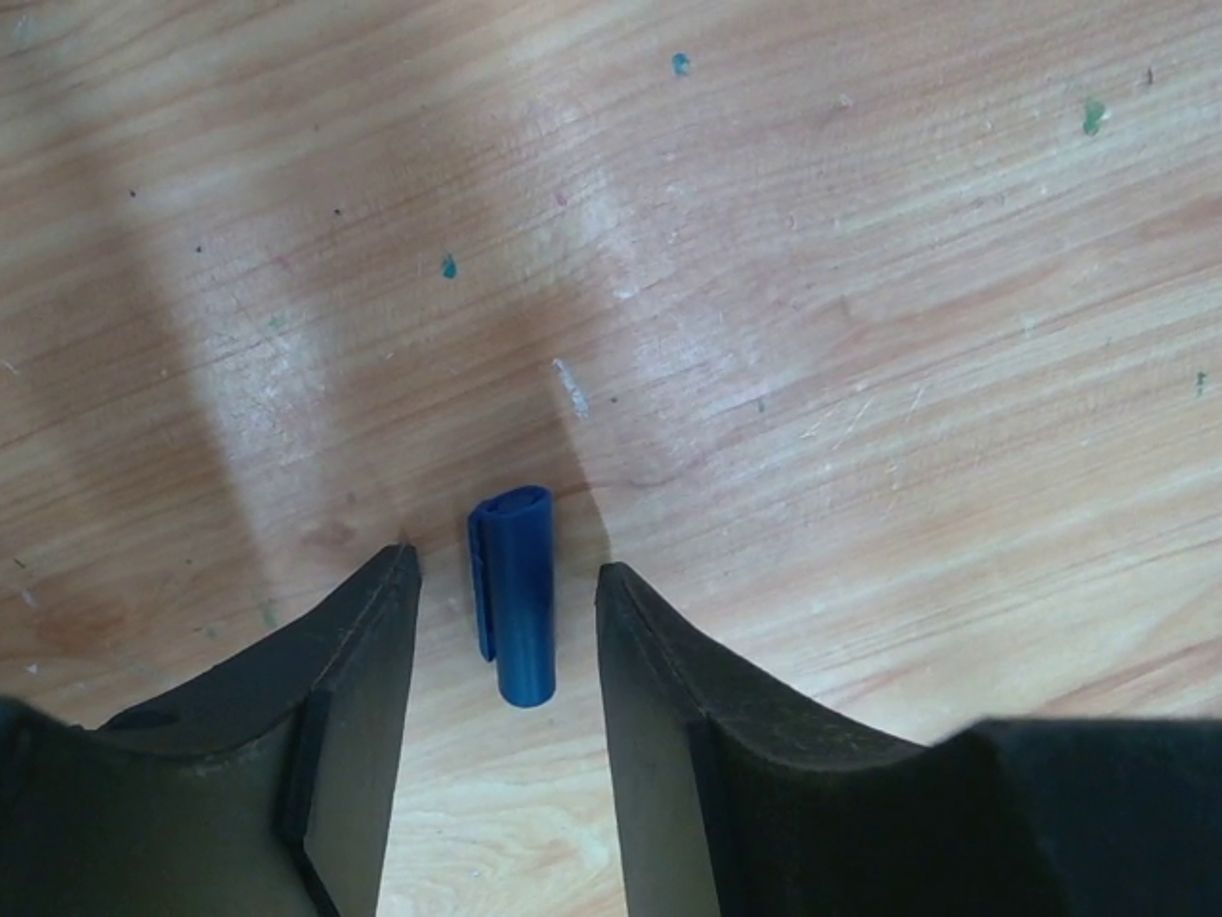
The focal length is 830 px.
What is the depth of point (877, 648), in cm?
16.4
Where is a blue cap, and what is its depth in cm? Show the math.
Location: (512, 520)
Edges: (475, 597), (552, 595)
Span in pixels = sqrt((552 - 475)**2 + (597 - 595)**2) = 77 px
True span ~ 1.4 cm
Depth = focal length * true span / span in pixels = 830 * 1.4 / 77 = 15.1 cm
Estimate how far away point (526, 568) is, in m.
0.142
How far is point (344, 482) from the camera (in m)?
0.144
